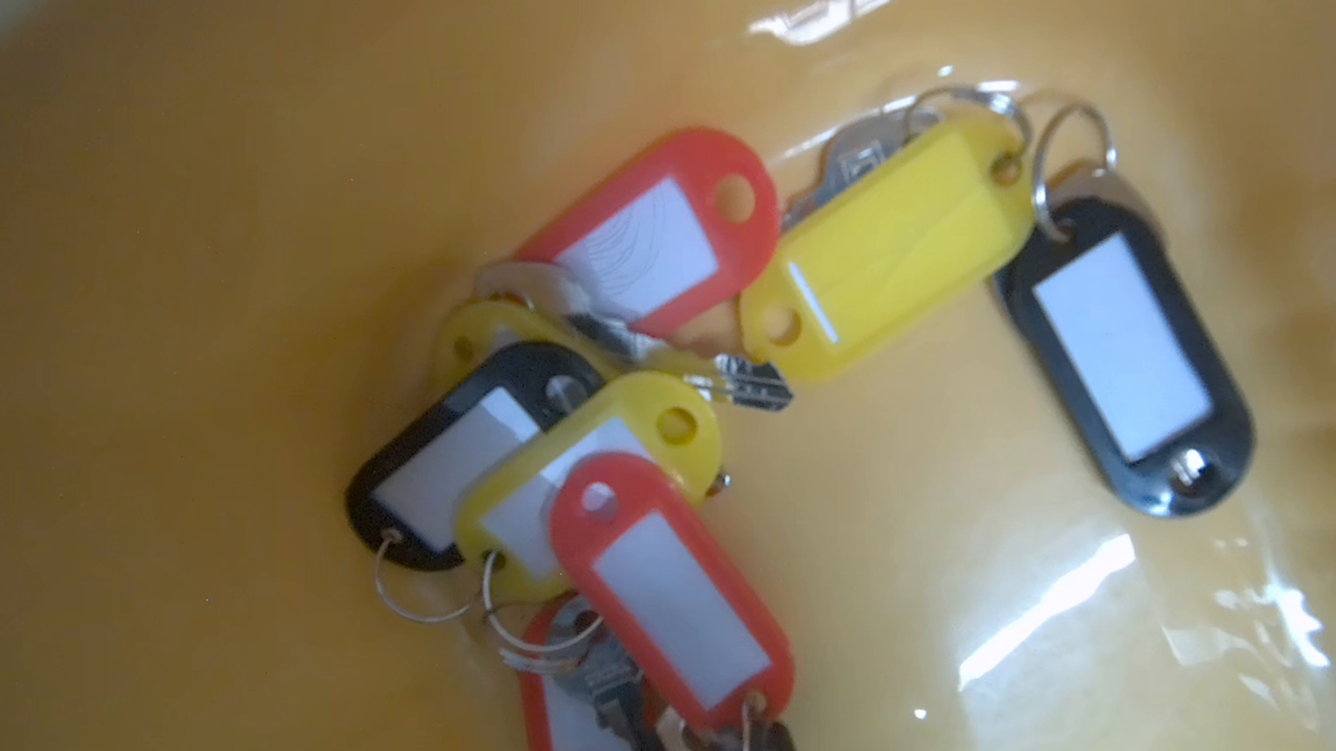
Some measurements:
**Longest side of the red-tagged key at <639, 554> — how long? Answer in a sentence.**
In real life, the red-tagged key at <639, 554> is about 4.1 centimetres long.

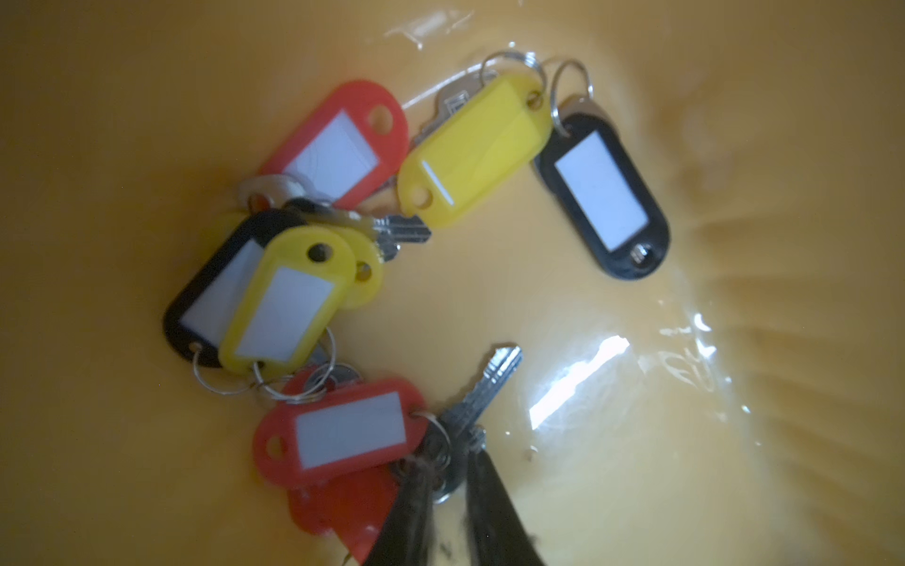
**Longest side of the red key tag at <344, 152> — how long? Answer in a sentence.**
In real life, the red key tag at <344, 152> is about 3.2 centimetres long.

